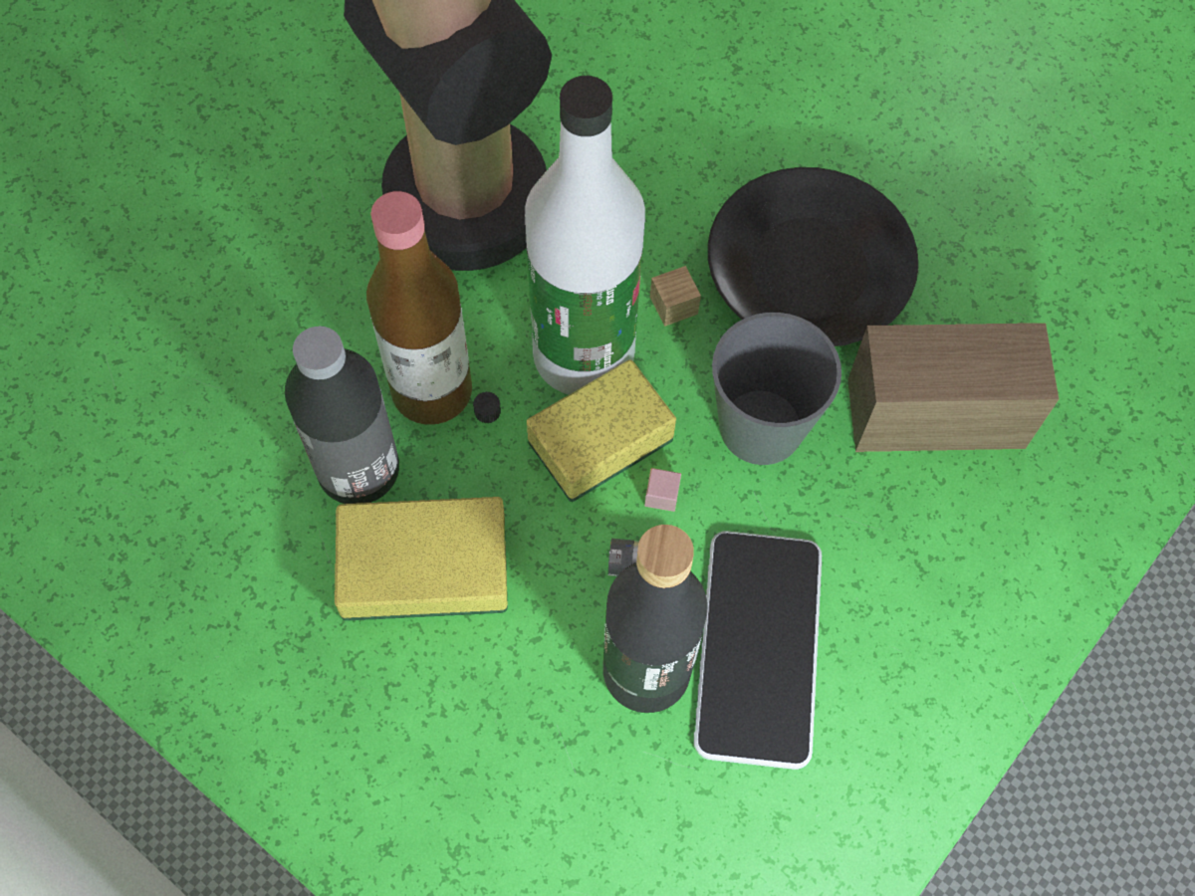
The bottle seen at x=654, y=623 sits 83 cm from the camera.
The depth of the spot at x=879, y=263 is 112 cm.
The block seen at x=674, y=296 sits 108 cm from the camera.
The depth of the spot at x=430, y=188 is 107 cm.
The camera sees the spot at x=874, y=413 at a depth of 100 cm.
